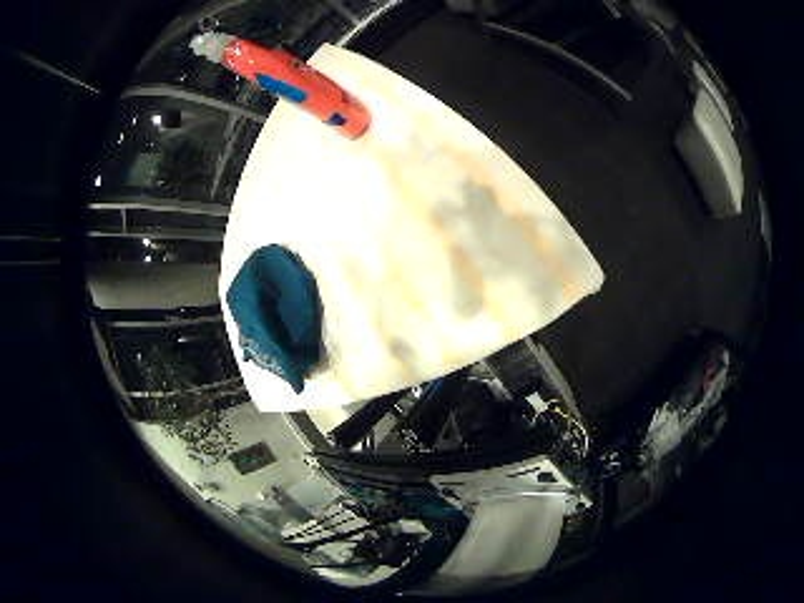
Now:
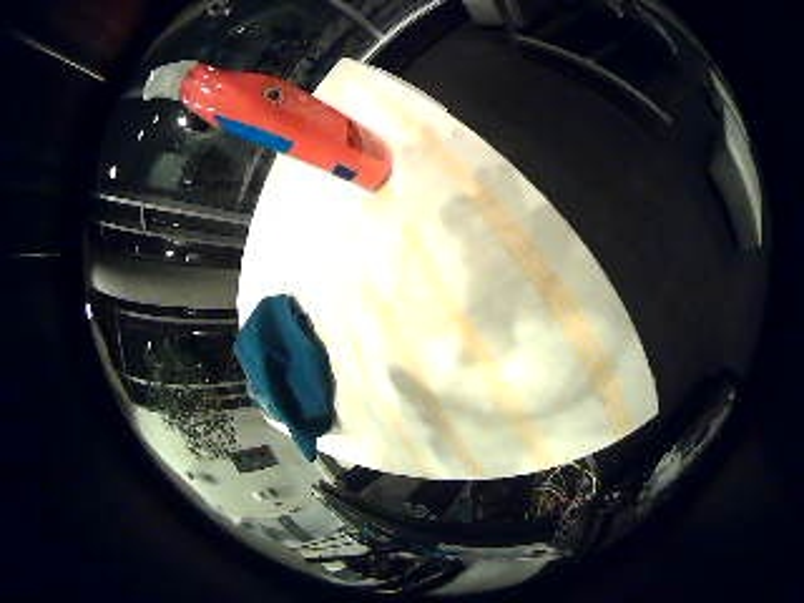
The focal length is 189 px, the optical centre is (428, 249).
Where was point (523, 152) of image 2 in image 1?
[492, 127]
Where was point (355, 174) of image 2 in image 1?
[346, 121]
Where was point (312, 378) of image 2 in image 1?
[302, 303]
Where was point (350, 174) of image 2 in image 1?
[341, 121]
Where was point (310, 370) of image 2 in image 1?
[300, 297]
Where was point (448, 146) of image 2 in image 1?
[411, 102]
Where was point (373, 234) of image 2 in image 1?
[356, 168]
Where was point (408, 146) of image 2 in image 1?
[383, 106]
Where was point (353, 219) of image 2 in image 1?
[340, 162]
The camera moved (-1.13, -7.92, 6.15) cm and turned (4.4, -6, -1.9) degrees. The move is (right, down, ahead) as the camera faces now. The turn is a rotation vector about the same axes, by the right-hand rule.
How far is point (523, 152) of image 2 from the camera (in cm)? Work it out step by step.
Match in image 1: (492, 127)
Lens distortion: too large to triangulate
Depth by eye ≈ 70.6 cm
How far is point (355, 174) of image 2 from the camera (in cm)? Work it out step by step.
Match in image 1: (346, 121)
Lens distortion: too large to triangulate
Depth by eye ≈ 15.4 cm
